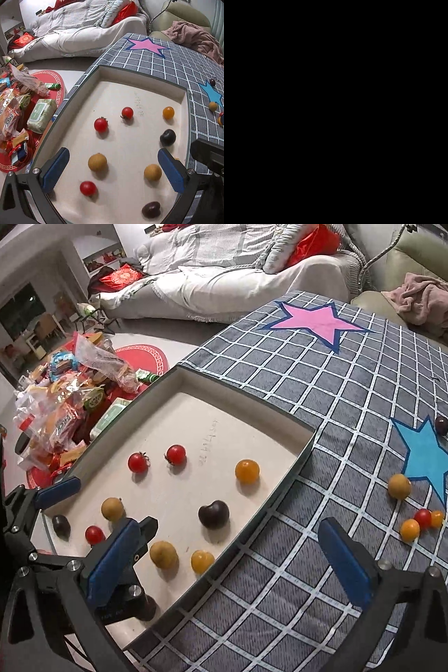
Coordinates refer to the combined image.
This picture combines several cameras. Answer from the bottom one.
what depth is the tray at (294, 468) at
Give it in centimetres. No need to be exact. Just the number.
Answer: 18
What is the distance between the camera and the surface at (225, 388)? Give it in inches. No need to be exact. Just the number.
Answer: 9
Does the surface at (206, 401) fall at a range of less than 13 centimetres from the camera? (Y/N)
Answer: N
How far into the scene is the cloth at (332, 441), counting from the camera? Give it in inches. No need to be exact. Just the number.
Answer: 8
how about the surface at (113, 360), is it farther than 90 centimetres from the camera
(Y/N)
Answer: N
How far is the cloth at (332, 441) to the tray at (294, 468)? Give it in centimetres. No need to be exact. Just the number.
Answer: 6
